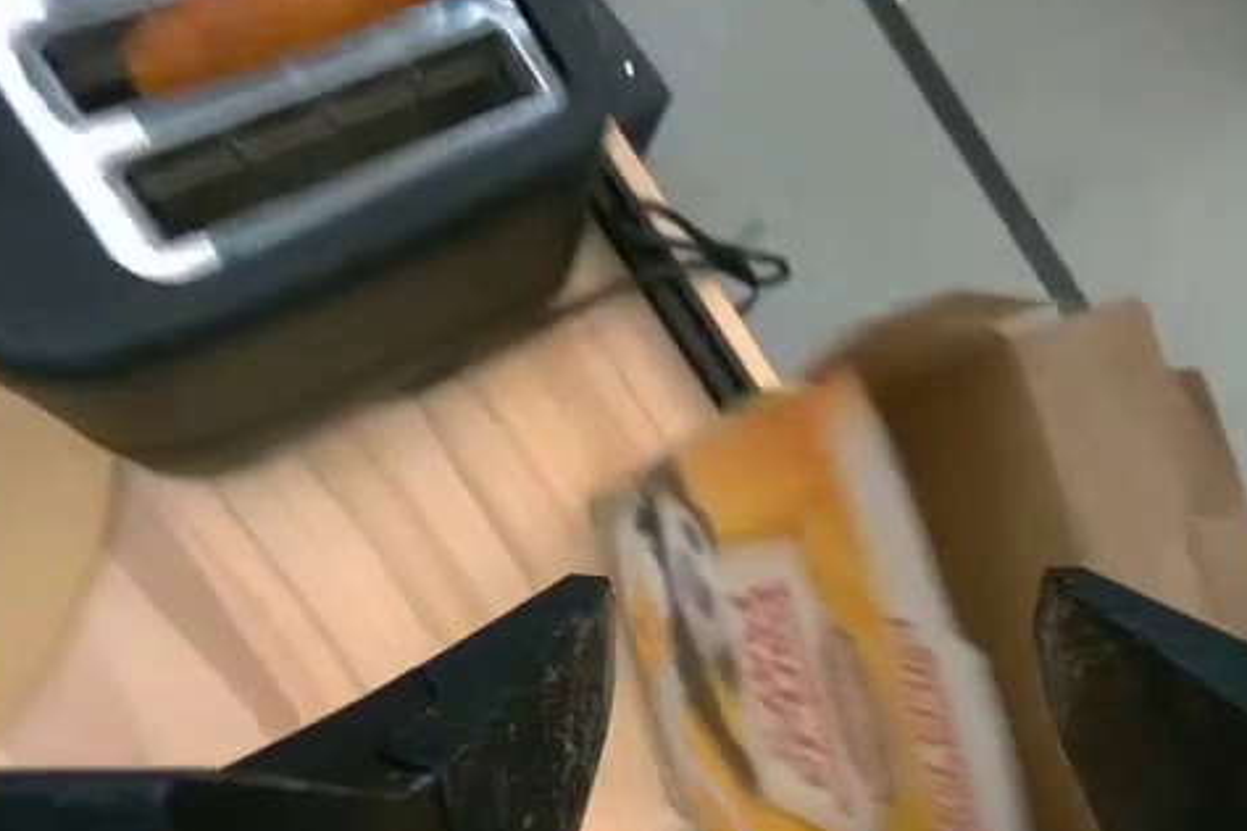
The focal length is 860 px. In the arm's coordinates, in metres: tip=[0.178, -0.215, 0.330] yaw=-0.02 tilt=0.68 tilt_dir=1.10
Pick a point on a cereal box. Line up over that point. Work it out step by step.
Cereal box: pixel (843, 653)
Going straight down, the gripper lands at: (545, 635)
Gap right in the picture ≈ 0.053 m
Gap up in the picture ≈ -0.008 m
Picture right, in the arm's axes = (cos(yaw), sin(yaw)) = (cos(-0.02), sin(-0.02)) = (1.000, -0.020)
Picture up, in the arm's axes = (-sin(yaw), cos(yaw)) = (0.020, 1.000)
Move = gap right × picture right + gap up × picture up = 0.053 × (1.000, -0.020) + (-0.008) × (0.020, 1.000) = (0.053, -0.009) m
Goal = tip + move = (0.178, -0.215) + (0.053, -0.009) = (0.231, -0.224) m
Length of the move = √(0.053² + (-0.009)²) = 0.054 m
Lined up to begin with (within 0.02 m)? 0.054 ≥ 0.02, so no
